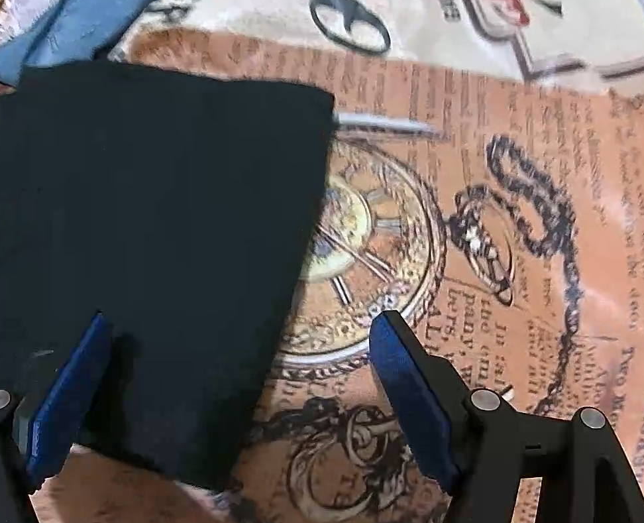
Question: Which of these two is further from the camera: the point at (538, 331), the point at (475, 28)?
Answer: point at (475, 28)

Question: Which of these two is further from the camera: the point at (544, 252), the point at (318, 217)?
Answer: point at (544, 252)

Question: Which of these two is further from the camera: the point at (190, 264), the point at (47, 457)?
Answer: point at (190, 264)

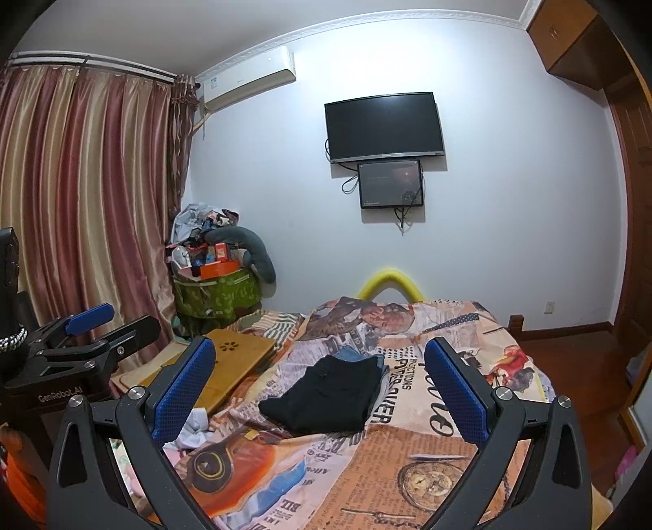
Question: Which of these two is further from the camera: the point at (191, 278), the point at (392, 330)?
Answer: point at (191, 278)

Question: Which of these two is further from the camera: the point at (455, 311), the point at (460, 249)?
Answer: point at (460, 249)

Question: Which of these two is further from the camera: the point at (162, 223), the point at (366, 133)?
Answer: point at (162, 223)

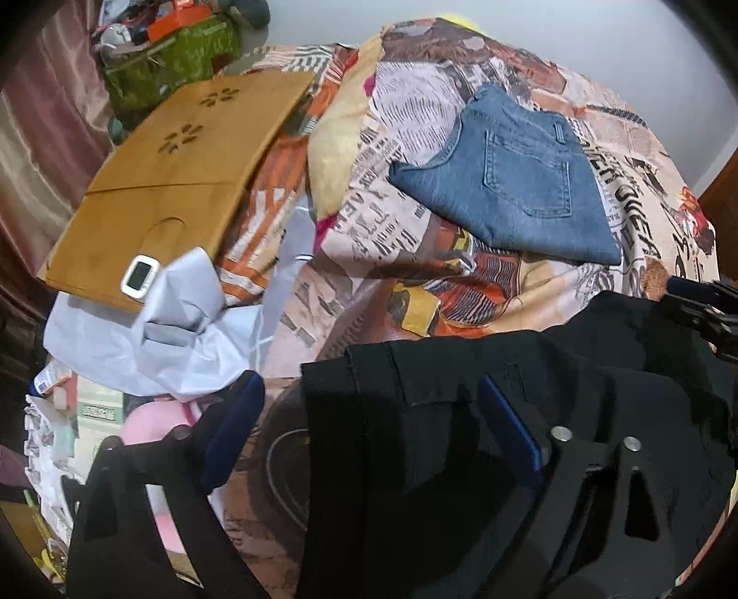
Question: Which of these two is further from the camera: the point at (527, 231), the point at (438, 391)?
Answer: point at (527, 231)

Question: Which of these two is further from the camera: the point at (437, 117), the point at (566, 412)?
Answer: point at (437, 117)

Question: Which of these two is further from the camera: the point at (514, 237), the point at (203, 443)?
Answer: point at (514, 237)

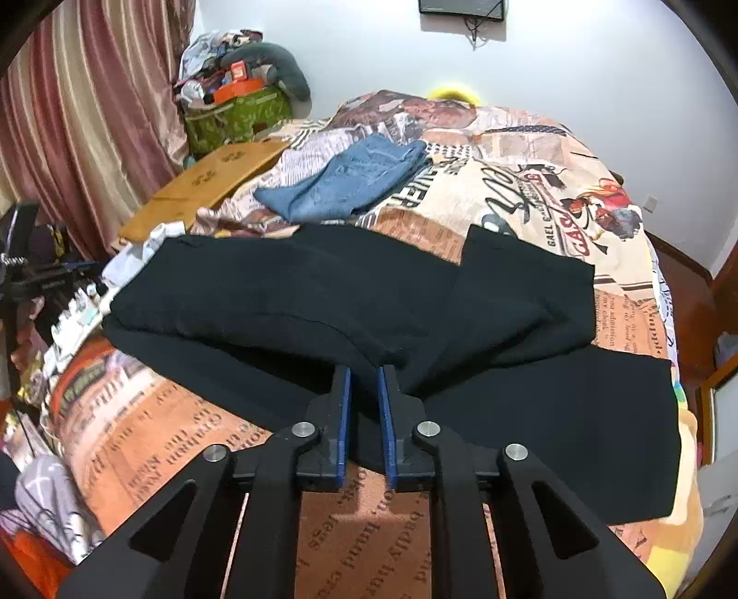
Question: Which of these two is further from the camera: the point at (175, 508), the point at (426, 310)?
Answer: point at (426, 310)

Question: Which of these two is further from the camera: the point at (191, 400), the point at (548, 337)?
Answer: point at (548, 337)

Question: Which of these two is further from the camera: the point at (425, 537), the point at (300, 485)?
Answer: point at (425, 537)

